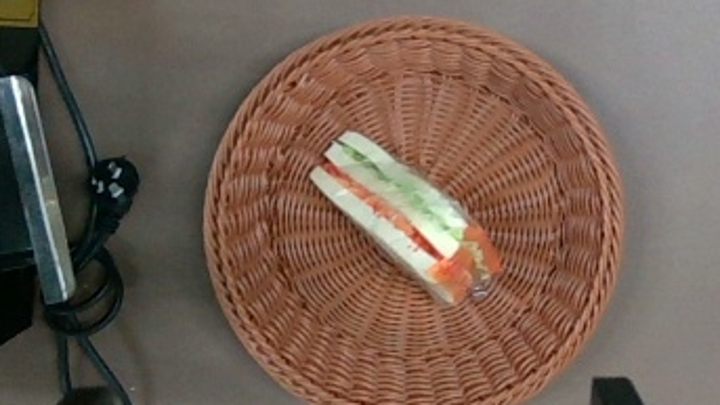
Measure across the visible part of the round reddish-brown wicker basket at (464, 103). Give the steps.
Real span ≈ 29.1 cm
Edge pixels: (204, 223), (622, 223)
Apparent span = 622 − 204 = 418 px
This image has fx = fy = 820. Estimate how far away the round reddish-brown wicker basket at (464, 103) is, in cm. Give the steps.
Distance = focal length × real span / apparent span = 820 × 29.1 / 418 = 57.1 cm
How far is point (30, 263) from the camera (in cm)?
55.8
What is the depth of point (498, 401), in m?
0.582
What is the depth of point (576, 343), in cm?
58.2
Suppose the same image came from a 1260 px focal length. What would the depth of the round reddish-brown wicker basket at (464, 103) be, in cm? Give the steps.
Distance = focal length × real span / apparent span = 1260 × 29.1 / 418 = 87.7 cm
